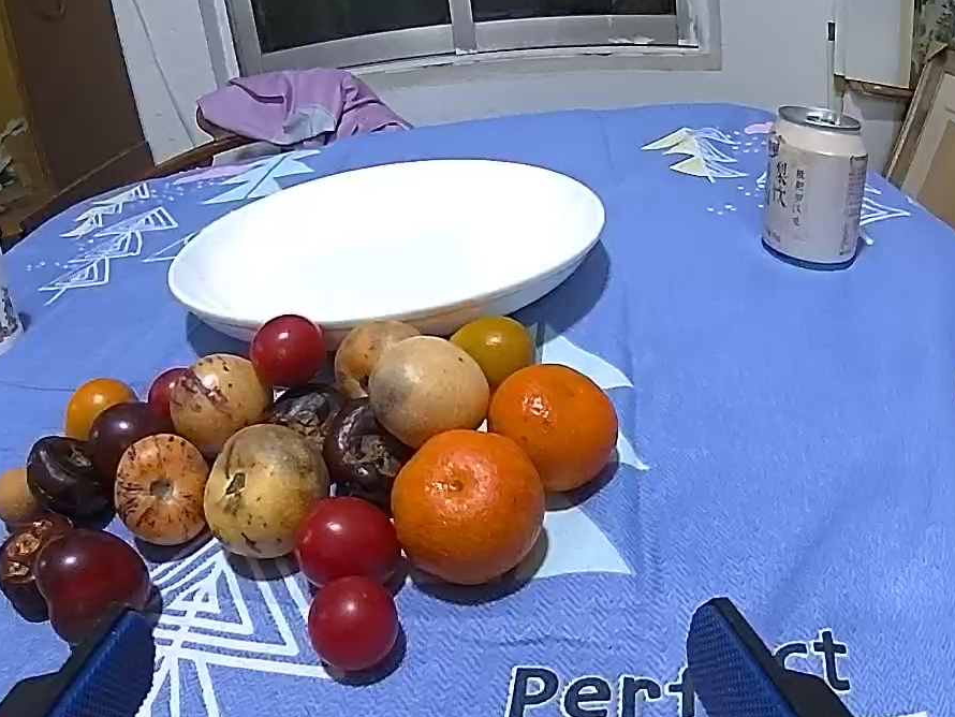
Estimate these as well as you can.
- If the aim is to nudge the drink can near (816, 171) so it ends up nearer the small red tomato near (351, 620), should the gripper contact the drink can near (816, 171) on its right or left side from the camera's perspective? Format: JSON
- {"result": "right"}
- Counting the small red tomato near (351, 620) and the drink can near (816, 171), how many lie further right in the image than the drink can near (816, 171): one or none? Format: JSON
- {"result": "none"}
- After rotating the image 180 degrees, would the drink can near (816, 171) be shown lower than the orange near (470, 500)? Format: JSON
- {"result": "yes"}
